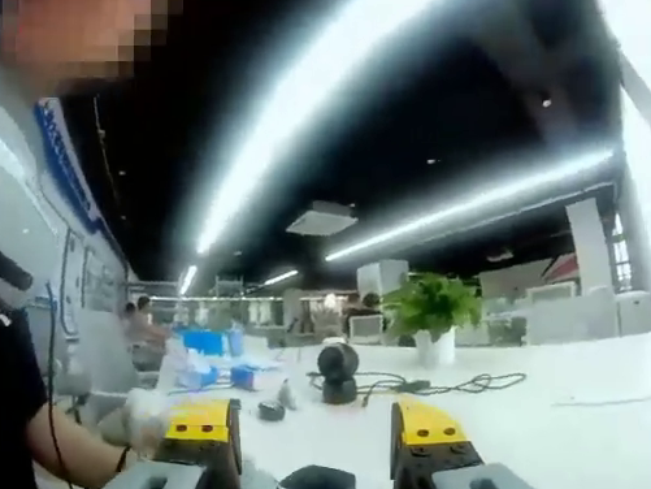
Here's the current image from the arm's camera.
At what distance from the camera does the spot at pixel 351,98 appear (m)? Leave out the unit.
2.12

At what distance from the camera does the spot at pixel 324,229 appear (m)? Leave out the unit.
4.48

At what distance from the camera does the spot at pixel 204,137 appear (m)? Leave out the unit.
2.33

At what distance from the camera does the spot at pixel 448,70 appear (m)? Leave out the unit.
1.75

At what distance from the camera does the spot at pixel 274,186 appear (m)? Leave out the unit.
3.42

At what distance from the camera does the spot at pixel 177,200 appear (m)? Leave out the unit.
3.35

Can you tell if the spot at pixel 294,70 is more than 3.2 m away from the camera? Return a boolean.
False

how far is the spot at pixel 294,70 from the spot at pixel 274,186 in real life
[m] Leave out the unit.
1.81

